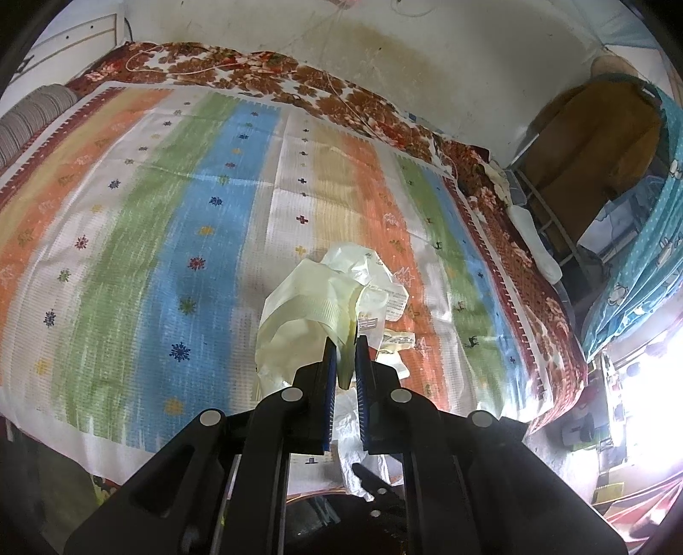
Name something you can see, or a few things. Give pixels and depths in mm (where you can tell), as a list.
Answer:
- red floral blanket [256,72]: 681 mm
- blue patterned cloth [640,264]
- striped bedspread [170,213]: 307 mm
- pale yellow plastic bag [298,316]
- striped pillow [29,119]

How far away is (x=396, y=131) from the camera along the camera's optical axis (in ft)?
2.859

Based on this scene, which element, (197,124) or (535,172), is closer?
(197,124)

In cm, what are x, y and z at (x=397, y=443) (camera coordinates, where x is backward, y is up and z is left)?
(-6.7, -4.8, -1.6)

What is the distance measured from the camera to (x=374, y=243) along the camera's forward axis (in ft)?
1.532

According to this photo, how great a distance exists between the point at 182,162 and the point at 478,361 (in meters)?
0.652

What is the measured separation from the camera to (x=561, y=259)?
2.808 ft

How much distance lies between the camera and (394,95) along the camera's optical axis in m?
0.912

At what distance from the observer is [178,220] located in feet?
1.011

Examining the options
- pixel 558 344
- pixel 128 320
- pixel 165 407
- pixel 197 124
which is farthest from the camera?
pixel 558 344

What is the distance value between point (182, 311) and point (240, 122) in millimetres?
482

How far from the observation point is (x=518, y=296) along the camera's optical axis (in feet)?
2.168

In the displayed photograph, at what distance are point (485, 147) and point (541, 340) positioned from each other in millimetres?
1022

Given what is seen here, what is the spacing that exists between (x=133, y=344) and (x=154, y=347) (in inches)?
1.04

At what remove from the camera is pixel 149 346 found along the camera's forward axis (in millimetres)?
214

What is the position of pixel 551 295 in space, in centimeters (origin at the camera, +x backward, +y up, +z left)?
(-74.3, -4.9, -75.5)

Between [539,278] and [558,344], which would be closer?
[558,344]

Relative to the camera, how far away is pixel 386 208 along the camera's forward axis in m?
0.538
